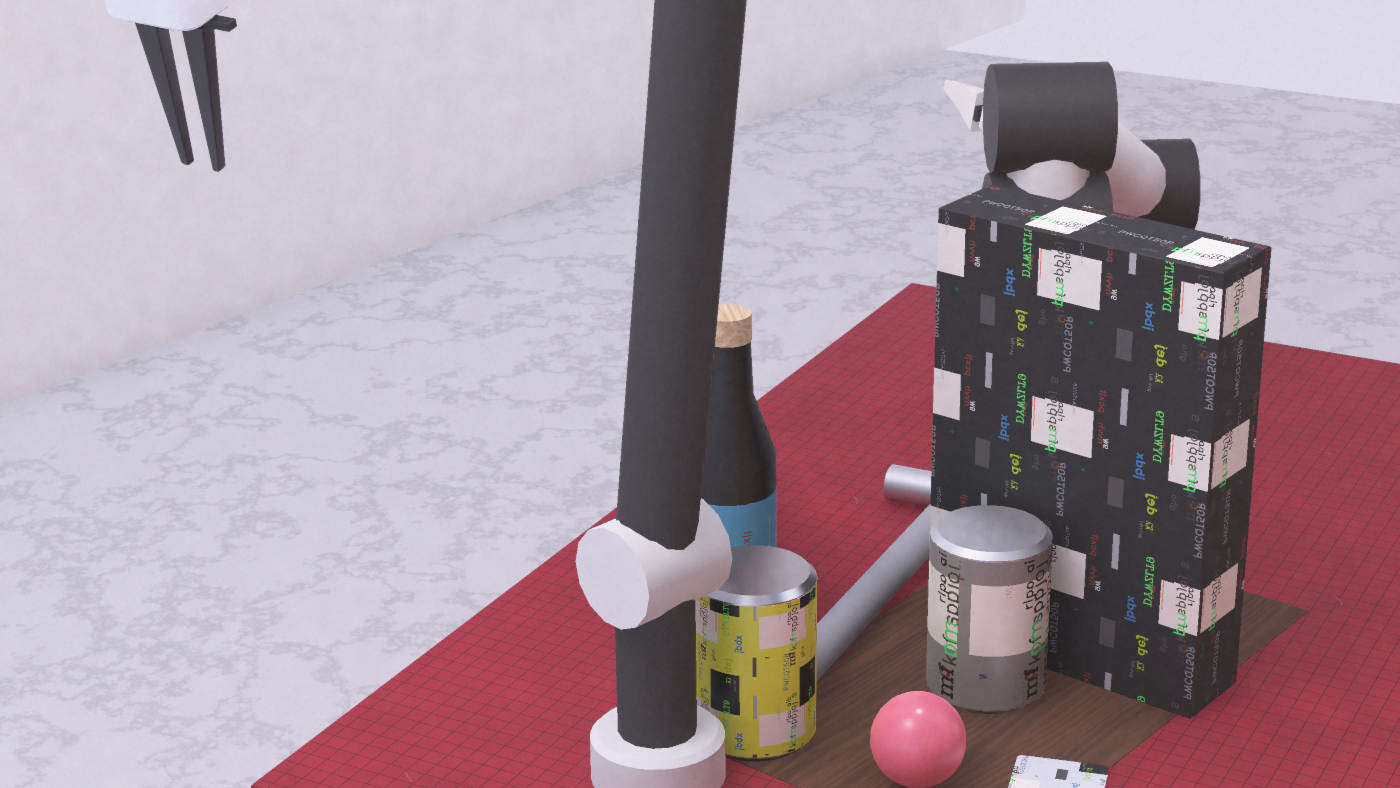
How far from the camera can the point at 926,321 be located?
2146 millimetres

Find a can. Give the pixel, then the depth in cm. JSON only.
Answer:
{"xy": [988, 608], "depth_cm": 148.9}

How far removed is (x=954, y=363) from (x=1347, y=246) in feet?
11.836

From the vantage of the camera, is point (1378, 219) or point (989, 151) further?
point (1378, 219)

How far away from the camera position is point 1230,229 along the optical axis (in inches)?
199.31

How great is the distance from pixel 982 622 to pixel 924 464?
38.4cm

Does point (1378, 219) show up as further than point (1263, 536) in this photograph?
Yes

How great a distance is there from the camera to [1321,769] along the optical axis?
1458mm

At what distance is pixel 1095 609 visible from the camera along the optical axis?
153.2 cm

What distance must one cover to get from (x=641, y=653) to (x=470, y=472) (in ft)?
8.573

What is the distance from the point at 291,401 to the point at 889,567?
2.749 metres

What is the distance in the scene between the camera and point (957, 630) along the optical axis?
1502 mm

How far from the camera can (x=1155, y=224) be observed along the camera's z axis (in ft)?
4.857

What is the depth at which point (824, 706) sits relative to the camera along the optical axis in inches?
60.30

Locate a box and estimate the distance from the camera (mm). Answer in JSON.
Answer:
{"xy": [1107, 425], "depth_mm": 1484}

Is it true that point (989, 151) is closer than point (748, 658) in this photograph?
No

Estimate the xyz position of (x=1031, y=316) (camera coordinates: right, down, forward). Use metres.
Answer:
(0.199, -0.047, 1.496)

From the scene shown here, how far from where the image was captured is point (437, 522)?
12.528 feet

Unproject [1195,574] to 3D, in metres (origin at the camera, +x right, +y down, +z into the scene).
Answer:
(0.294, 0.107, 1.477)
